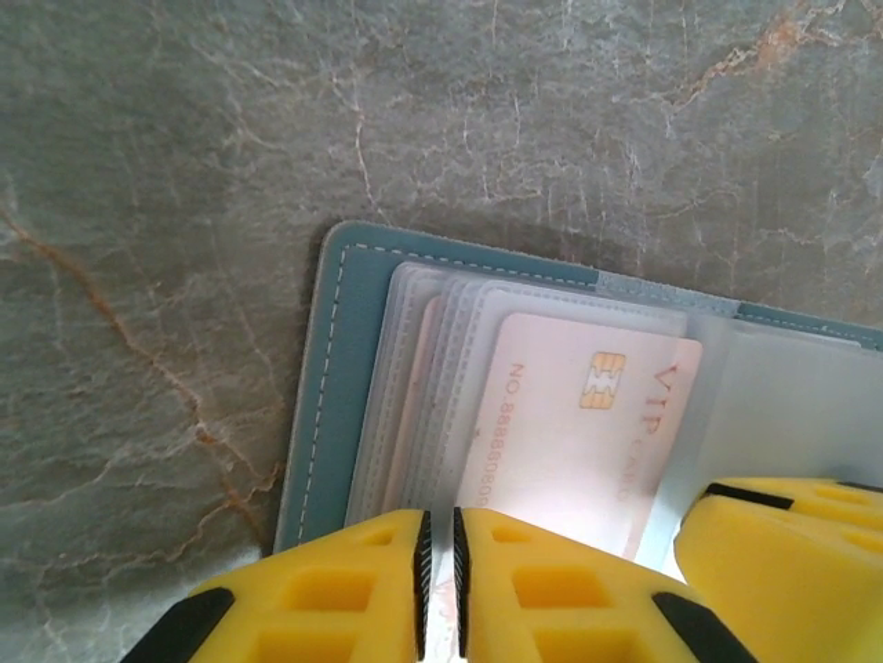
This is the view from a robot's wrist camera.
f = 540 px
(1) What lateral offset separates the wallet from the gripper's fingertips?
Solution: 8.8 cm to the right
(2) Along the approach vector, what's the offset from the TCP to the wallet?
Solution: 4.8 cm
